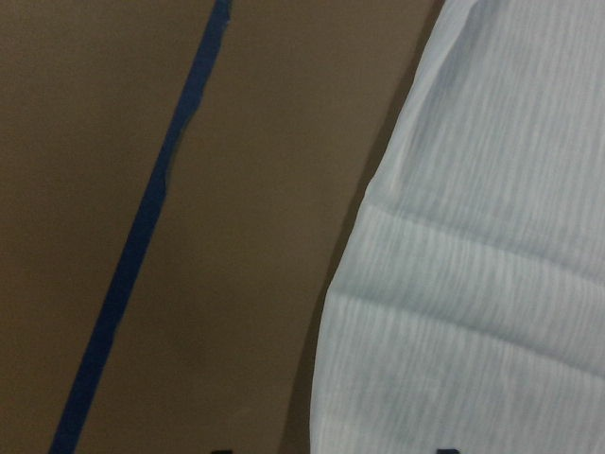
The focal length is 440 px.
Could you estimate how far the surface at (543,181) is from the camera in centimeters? ~21.1 cm
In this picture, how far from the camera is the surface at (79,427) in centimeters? ~18.3 cm
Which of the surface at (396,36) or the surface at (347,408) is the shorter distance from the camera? the surface at (347,408)
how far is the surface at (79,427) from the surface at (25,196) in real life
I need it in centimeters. ~10.3 cm
